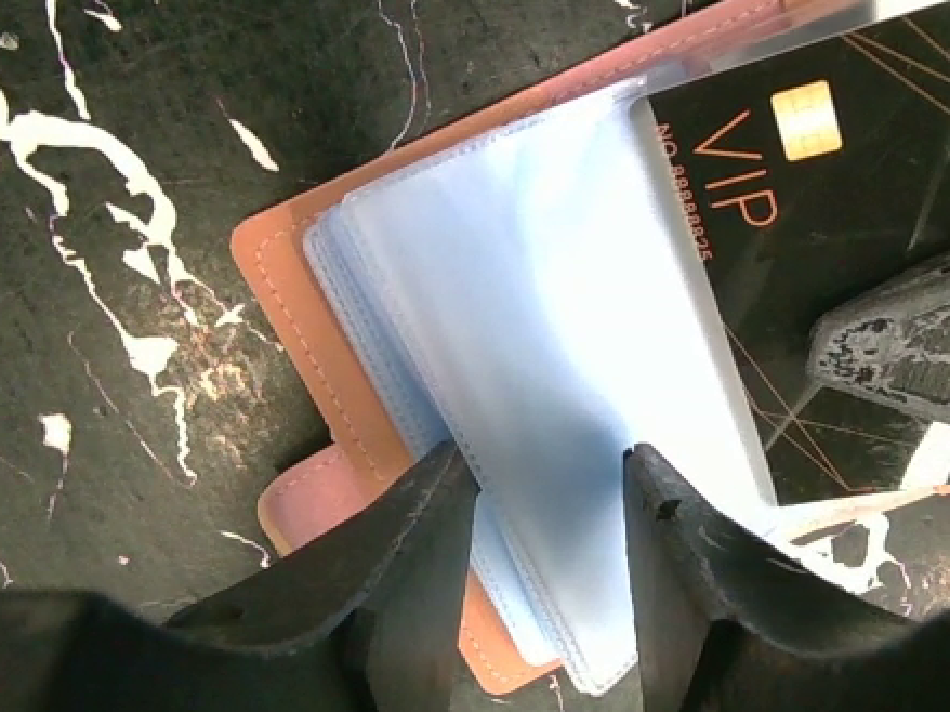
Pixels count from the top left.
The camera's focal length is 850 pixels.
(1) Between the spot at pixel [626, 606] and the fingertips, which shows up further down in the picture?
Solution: In the picture, the spot at pixel [626, 606] appears further down.
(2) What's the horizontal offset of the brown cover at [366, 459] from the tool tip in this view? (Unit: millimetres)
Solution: About 32 mm left, I think.
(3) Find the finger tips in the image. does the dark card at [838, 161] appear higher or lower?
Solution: The dark card at [838, 161] is higher in the image.
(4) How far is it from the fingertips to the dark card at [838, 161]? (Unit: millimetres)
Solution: roughly 71 mm
